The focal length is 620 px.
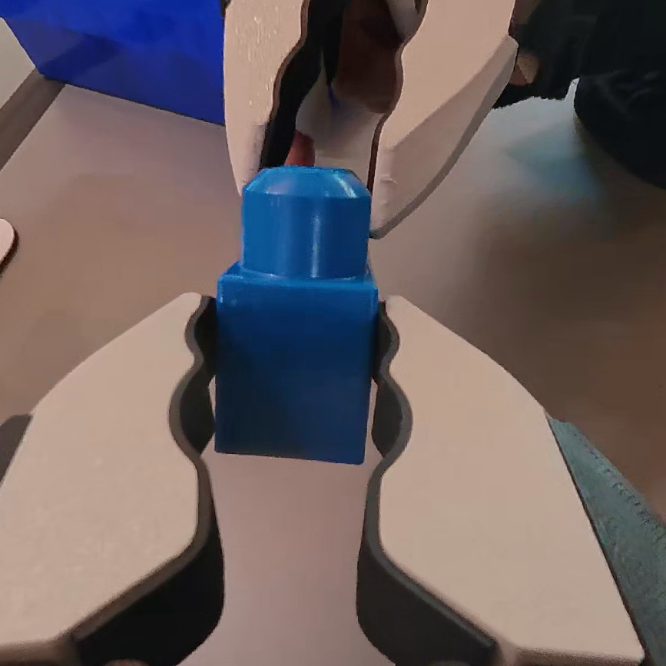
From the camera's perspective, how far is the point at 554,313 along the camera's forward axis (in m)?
0.27

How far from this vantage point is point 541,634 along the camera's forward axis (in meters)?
0.06

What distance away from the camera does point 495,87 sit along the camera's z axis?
0.16 m

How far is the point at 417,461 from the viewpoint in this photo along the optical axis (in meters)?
0.09

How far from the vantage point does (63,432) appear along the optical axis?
0.09m

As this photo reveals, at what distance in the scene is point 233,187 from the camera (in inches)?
14.55

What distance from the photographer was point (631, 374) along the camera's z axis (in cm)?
24.9
